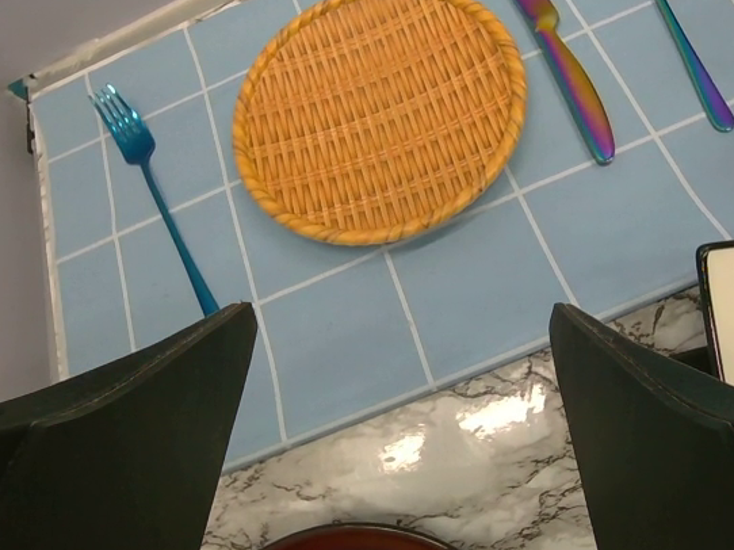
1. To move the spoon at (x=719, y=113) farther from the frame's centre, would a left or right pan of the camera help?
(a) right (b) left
b
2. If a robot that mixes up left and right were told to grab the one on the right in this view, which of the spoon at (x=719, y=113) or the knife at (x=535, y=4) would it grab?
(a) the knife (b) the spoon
a
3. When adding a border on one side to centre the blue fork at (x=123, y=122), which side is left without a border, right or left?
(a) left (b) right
b
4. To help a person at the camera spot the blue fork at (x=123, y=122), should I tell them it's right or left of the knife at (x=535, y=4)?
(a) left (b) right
a
